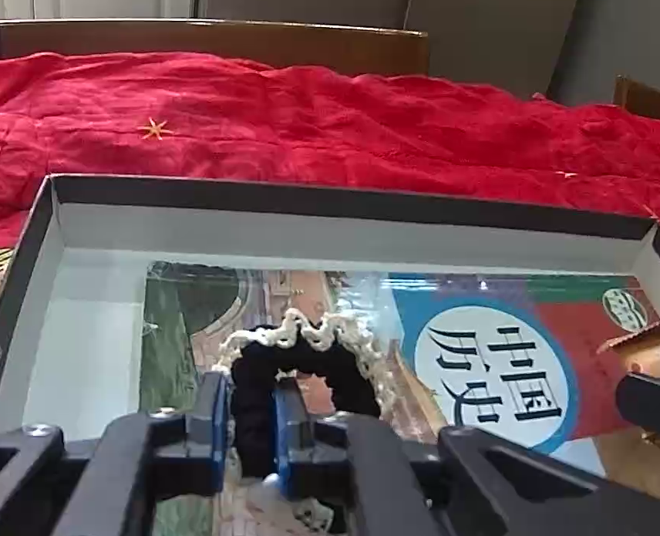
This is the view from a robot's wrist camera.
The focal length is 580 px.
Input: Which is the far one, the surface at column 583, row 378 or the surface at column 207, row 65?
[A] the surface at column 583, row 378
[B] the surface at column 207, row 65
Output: B
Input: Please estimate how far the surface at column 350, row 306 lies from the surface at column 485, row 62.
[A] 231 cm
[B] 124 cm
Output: B
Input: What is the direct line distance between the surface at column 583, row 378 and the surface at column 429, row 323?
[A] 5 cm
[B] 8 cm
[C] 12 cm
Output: B
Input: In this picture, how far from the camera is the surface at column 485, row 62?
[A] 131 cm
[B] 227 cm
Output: A
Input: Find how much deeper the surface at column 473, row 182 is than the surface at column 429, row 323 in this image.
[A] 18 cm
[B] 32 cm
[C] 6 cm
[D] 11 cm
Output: D
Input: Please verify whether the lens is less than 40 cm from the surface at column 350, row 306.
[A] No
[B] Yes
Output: B
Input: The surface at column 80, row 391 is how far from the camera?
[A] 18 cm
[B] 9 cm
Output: A
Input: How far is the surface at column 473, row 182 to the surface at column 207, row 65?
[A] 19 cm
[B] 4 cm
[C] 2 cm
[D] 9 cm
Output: A
